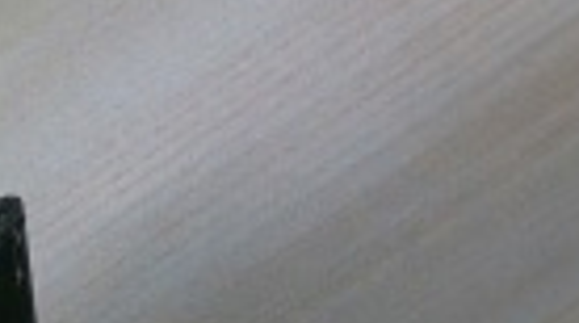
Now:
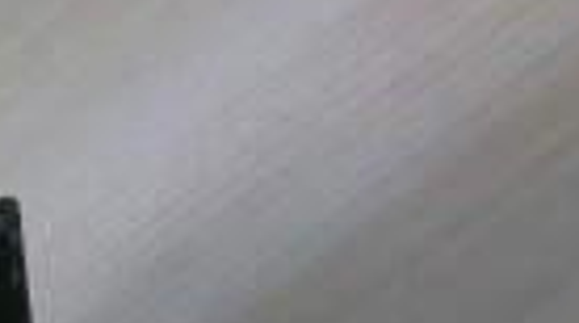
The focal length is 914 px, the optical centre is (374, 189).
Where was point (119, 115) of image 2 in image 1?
[110, 67]
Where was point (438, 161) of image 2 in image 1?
[444, 130]
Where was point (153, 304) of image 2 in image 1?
[138, 265]
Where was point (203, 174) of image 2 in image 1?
[197, 132]
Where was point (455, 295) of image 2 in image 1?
[456, 269]
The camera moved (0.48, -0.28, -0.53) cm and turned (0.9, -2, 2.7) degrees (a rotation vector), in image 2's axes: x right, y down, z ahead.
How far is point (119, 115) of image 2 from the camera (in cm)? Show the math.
Same point in image 1: (110, 67)
Lens distortion: small
With the camera's turn undone = (110, 67) rotated by (-0.9, 2, -2.7) degrees = (140, 94)
Disparity in x = 140 − 119 = 21 px
Pixels from centre = 140 − 374 = -234 px
Depth = (focal length × move right − pixels from centre × move ahead) ÷ disparity = (914 × 0.48 − (-234) × (-0.53)) ÷ 21 = (438.72 − 124.02) ÷ 21 = 314.7 ÷ 21 = 15.0 cm
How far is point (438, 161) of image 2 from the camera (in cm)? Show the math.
Same point in image 1: (444, 130)
Lens distortion: small
With the camera's turn undone = (444, 130) rotated by (-0.9, 2, -2.7) degrees = (474, 140)
Disparity in x = 474 − 438 = 36 px
Pixels from centre = 474 − 374 = 100 px
Depth = (focal length × move right − pixels from centre × move ahead) ÷ disparity = (914 × 0.48 − 100 × (-0.53)) ÷ 36 = (438.72 − (-53)) ÷ 36 = 491.72 ÷ 36 = 13.7 cm
